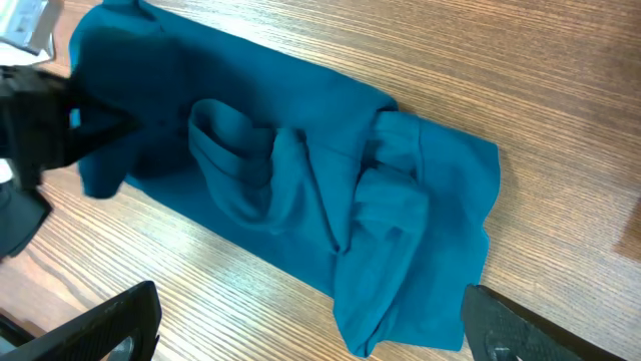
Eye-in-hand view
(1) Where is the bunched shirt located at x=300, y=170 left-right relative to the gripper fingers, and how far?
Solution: 0.6 inches to the left
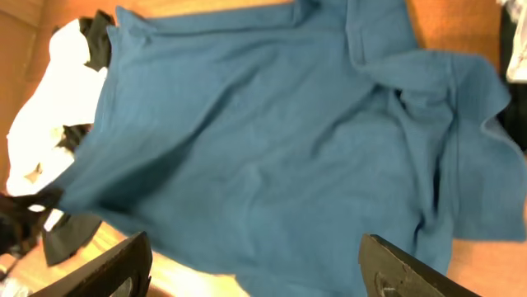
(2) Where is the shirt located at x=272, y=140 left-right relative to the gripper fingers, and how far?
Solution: 0.6 inches to the right
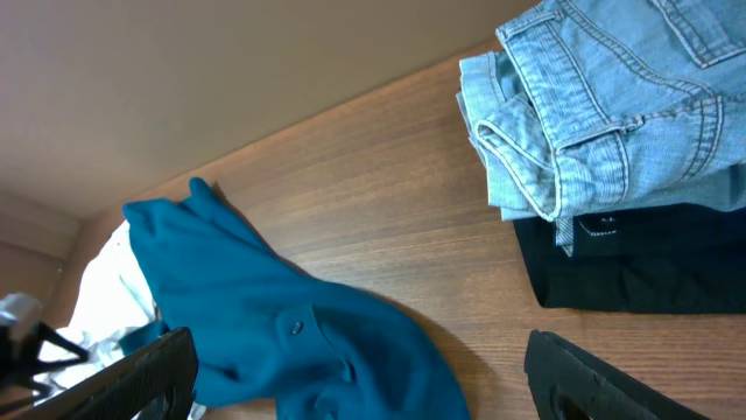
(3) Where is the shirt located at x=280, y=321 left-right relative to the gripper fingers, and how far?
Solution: 3.1 inches to the left
